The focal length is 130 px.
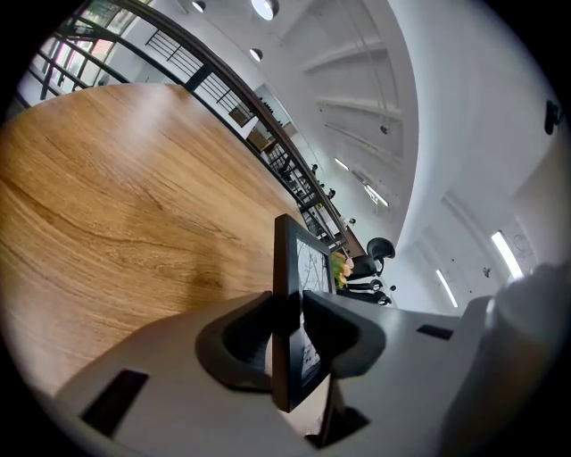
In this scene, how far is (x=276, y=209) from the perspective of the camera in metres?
0.53

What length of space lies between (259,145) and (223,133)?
5582 millimetres

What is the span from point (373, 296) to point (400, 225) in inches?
79.37

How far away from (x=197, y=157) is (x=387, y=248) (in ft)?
3.32

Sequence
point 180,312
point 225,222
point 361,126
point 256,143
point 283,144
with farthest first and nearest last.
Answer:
point 256,143
point 361,126
point 283,144
point 225,222
point 180,312

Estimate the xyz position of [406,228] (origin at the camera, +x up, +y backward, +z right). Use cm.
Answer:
(-3.2, -242.8, 270.7)

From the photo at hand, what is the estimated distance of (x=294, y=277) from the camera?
0.343 ft

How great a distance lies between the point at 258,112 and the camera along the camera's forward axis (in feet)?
2.03

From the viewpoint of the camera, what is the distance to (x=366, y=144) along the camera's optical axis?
350.6 centimetres

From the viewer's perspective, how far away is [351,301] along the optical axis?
0.08m

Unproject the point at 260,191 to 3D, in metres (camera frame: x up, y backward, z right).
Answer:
(0.130, -0.483, -0.094)

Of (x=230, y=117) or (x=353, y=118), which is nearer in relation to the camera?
(x=353, y=118)

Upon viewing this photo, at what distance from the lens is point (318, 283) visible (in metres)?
0.13

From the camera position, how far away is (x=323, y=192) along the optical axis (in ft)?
4.00

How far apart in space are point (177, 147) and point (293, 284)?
0.32m

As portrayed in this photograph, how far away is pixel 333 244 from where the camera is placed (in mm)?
2233

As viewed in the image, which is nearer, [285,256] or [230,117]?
[285,256]

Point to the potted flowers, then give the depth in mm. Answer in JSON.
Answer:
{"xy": [341, 265], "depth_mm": 345}
